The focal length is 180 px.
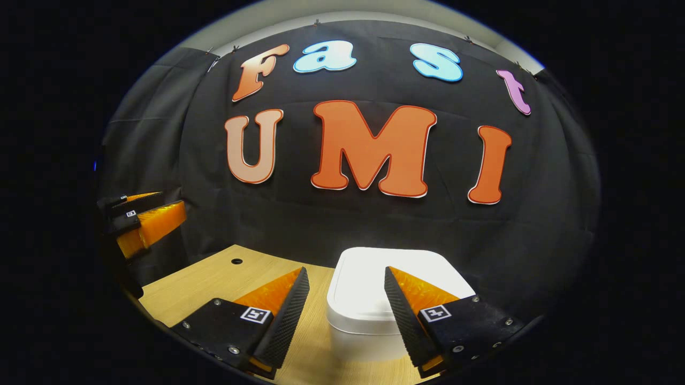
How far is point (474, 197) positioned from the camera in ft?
1.396

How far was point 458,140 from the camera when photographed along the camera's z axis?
40.6 cm

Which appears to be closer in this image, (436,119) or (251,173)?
(436,119)

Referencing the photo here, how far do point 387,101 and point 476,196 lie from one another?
429 mm

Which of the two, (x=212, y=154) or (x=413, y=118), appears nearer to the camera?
(x=413, y=118)

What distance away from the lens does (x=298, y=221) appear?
1.865 ft

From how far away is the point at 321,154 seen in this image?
19.39 inches

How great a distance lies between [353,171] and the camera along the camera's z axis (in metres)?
0.487

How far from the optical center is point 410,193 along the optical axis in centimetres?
47.1

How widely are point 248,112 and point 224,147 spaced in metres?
0.198

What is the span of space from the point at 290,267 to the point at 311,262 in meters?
0.087

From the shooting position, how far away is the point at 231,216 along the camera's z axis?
0.630 meters

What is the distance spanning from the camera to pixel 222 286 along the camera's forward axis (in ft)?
1.337

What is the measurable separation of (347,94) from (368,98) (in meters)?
0.068

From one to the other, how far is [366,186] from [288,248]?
40.1 centimetres

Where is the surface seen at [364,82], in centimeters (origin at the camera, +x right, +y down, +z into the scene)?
(6.4, -40.2, 41.6)

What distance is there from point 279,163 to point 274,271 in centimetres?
44.8

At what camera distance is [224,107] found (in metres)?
0.514

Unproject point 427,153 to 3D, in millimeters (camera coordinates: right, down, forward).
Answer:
(240, -142, 434)

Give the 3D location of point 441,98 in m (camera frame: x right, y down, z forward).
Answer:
(0.304, -0.347, 0.383)

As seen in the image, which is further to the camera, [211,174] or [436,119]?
[211,174]
